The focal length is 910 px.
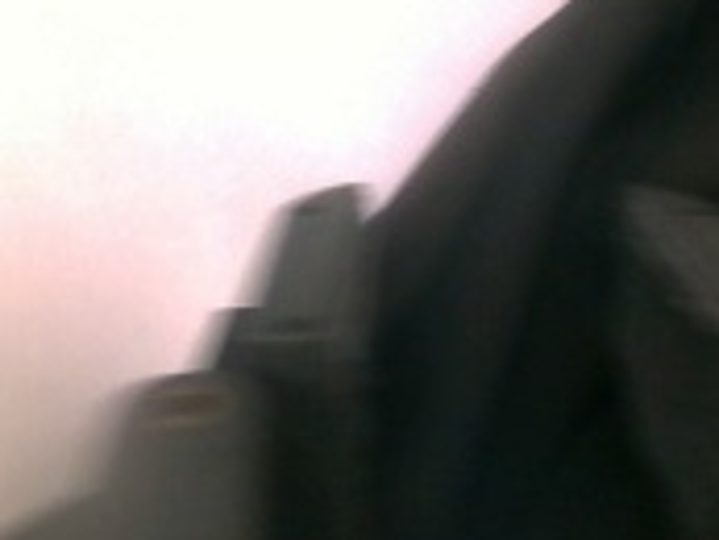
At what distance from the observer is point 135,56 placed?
0.611ft

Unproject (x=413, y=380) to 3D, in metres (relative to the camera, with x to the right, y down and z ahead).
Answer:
(0.007, 0.013, 0.113)

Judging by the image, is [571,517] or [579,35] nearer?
[571,517]

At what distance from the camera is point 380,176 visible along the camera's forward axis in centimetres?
15.5

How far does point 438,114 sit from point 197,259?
0.049 m

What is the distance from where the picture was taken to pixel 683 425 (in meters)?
0.083

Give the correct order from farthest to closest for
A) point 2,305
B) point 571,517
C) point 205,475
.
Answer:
point 2,305, point 571,517, point 205,475

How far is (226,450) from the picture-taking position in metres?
0.066

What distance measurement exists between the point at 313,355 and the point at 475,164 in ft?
0.198

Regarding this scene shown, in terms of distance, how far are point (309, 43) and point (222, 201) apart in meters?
0.039

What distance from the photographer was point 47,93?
18.6cm

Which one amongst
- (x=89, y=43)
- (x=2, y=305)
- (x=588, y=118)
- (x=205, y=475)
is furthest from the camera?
(x=89, y=43)

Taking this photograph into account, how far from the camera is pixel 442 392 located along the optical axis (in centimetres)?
11.0

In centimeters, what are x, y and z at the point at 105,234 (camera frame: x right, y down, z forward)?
(-4.5, -0.7, 16.3)

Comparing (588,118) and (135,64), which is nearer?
(588,118)

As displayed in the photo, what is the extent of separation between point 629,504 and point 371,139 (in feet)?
0.276

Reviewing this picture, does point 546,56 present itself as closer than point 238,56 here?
Yes

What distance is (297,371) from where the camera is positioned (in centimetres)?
7.4

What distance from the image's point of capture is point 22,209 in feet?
0.559

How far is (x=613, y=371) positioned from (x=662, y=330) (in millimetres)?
24

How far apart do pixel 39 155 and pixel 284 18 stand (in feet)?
0.180

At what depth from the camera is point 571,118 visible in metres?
0.126

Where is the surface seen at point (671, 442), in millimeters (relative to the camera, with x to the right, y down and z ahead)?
(30, 16, 86)
